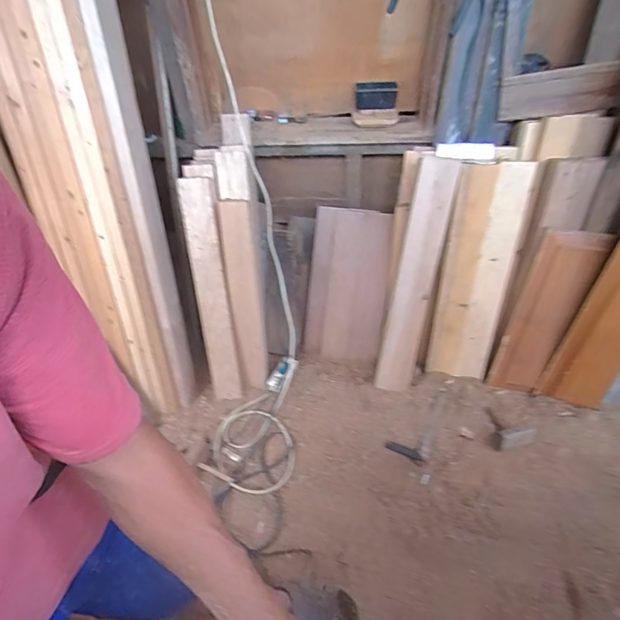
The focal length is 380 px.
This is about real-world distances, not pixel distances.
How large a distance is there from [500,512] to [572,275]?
763 mm

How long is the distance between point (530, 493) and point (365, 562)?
54.2 cm

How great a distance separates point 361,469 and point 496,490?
1.338 ft

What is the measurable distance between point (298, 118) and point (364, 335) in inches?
30.96

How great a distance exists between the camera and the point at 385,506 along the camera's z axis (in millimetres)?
1140

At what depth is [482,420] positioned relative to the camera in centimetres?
131.3

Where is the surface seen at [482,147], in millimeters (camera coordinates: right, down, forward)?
(525, -494, 1165)

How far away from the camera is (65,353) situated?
27.5 centimetres

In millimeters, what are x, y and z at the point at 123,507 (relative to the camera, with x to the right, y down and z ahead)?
(-178, 189, 364)

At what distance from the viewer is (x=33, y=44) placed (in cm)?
82.5

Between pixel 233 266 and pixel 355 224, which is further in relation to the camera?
pixel 355 224

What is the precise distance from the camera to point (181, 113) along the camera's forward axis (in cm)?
116.1

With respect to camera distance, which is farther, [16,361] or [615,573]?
[615,573]

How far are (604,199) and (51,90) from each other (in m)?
1.488

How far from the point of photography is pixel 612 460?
3.989 ft

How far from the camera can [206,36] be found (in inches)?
42.43

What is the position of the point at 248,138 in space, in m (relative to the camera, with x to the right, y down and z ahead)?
(-0.190, -0.525, 1.173)

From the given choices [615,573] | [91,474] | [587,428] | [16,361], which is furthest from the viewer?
[587,428]

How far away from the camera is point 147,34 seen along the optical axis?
1.046m

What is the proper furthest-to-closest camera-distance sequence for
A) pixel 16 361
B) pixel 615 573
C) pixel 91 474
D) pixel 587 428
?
pixel 587 428 > pixel 615 573 > pixel 91 474 > pixel 16 361

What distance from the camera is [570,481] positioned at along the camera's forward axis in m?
1.184

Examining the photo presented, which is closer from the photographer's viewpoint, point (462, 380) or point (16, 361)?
point (16, 361)

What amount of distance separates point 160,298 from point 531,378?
1289 mm
